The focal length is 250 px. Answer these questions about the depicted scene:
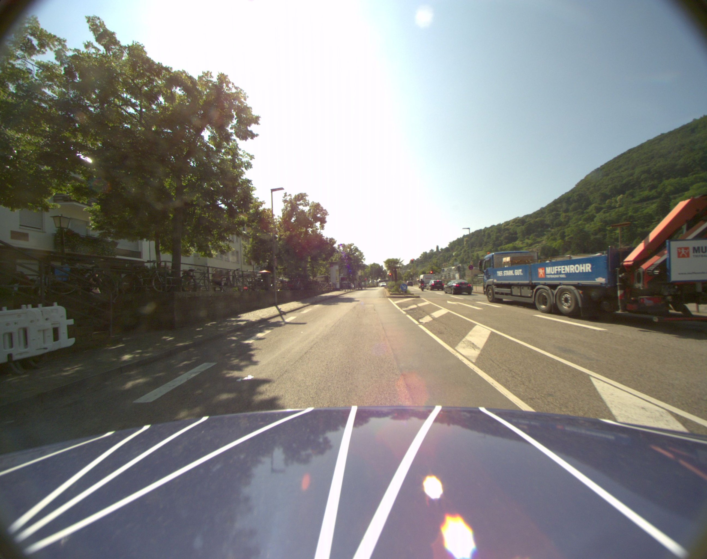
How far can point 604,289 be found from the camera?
7321 millimetres

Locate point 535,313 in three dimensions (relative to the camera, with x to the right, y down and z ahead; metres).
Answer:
(7.98, 1.39, 11.01)

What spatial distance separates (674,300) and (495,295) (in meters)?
8.55

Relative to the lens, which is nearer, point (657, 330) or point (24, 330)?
point (24, 330)

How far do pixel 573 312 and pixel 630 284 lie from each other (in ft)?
6.84

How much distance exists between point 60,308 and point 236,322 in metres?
4.49

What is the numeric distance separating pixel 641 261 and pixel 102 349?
13.5 meters

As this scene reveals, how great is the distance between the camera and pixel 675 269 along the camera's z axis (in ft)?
18.8

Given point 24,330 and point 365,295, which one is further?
point 365,295

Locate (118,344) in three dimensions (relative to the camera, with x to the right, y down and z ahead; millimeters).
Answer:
(-5931, 1570, 6231)

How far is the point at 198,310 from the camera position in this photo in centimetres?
901

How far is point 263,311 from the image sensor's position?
1283 centimetres

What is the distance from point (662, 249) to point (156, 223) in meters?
17.7

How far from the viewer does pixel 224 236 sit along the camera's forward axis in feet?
37.6

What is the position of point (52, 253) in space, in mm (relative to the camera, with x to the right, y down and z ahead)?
(-18993, -1805, 15596)

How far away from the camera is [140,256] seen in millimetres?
21429

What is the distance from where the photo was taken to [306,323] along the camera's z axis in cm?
976

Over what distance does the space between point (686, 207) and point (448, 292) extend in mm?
19335

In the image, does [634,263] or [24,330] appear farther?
[634,263]

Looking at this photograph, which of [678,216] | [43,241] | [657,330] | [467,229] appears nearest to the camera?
[678,216]

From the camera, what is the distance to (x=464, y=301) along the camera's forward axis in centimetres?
1742

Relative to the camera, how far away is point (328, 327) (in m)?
8.74

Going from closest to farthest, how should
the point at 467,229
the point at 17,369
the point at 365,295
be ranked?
the point at 17,369 → the point at 365,295 → the point at 467,229
